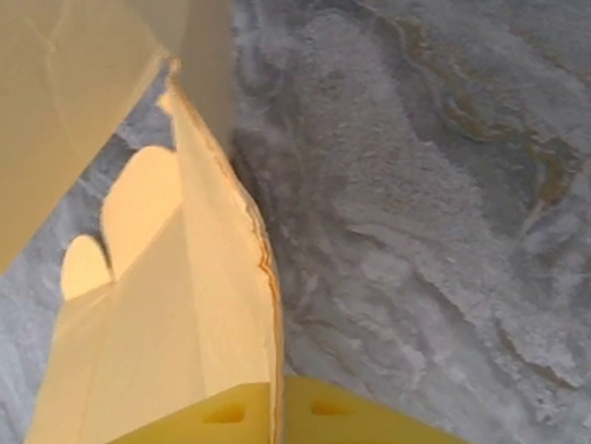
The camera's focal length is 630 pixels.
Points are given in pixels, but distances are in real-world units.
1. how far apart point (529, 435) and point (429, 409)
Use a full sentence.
The Euclidean distance from point (529, 435) to point (429, 409) measures 41mm.
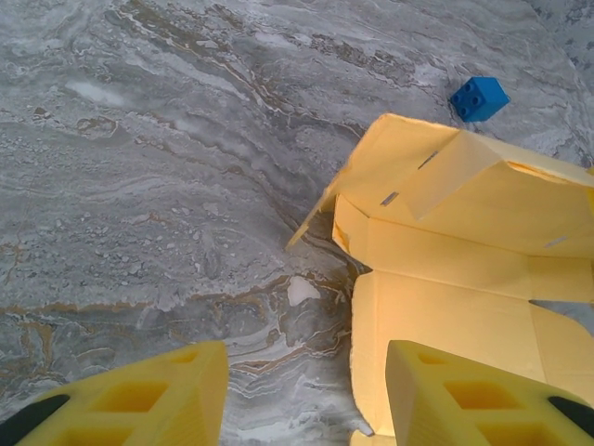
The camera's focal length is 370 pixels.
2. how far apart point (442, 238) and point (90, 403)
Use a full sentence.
The Euclidean distance from point (442, 238) to point (90, 403) measures 261mm.
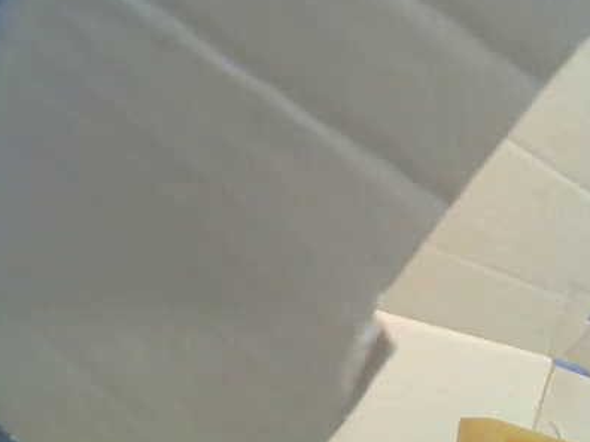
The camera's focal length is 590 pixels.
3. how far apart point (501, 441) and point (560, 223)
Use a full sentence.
The Euclidean distance from point (501, 441) to point (560, 223) measures 70mm.
